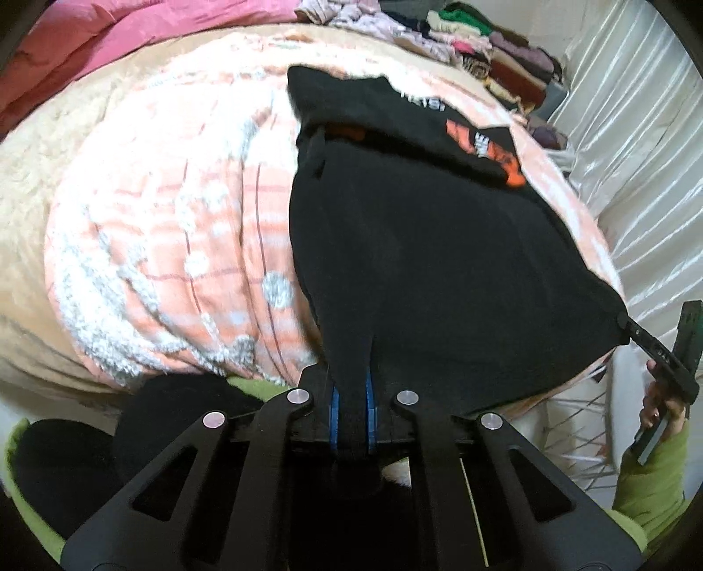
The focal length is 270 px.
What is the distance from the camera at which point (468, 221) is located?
0.239m

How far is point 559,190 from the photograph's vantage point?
0.459 m

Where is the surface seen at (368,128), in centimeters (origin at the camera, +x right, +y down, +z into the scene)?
(1.6, -14.7, 23.2)

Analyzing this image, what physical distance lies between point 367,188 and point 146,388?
219 mm

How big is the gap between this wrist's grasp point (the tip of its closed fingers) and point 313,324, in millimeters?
45

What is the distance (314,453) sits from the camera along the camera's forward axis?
0.211 ft

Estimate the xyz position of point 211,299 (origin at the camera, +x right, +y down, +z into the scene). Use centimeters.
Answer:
(-8.4, 1.2, 14.8)

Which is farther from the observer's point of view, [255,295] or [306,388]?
[255,295]

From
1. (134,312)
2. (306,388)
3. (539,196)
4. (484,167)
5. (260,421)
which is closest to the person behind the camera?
(260,421)

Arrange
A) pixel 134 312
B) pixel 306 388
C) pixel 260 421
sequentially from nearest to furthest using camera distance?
pixel 260 421 → pixel 306 388 → pixel 134 312

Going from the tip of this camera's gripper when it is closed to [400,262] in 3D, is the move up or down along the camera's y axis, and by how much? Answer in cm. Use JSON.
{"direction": "up", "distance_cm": 4.7}

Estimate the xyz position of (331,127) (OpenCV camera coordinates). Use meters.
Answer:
(-0.019, -0.143, 0.225)

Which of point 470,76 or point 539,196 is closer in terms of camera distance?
point 539,196

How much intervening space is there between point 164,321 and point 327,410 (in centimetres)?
12.3

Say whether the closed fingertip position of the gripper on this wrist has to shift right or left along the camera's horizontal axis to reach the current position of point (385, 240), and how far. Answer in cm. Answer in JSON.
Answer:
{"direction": "right", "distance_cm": 2.4}

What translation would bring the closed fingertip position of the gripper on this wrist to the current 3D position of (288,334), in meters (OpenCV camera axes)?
(-0.039, -0.001, 0.030)

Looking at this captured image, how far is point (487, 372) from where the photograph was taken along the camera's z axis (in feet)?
0.565

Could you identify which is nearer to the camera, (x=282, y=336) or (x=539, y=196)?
(x=282, y=336)

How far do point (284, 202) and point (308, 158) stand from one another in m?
0.042

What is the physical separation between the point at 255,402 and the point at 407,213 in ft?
0.585

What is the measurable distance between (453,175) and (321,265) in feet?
0.693

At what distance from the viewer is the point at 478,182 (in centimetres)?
29.1

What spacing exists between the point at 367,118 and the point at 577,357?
340mm

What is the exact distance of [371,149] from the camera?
243 millimetres

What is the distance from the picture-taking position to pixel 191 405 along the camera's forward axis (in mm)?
127

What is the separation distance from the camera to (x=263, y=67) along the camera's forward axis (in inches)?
11.11

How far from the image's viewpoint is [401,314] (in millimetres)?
172
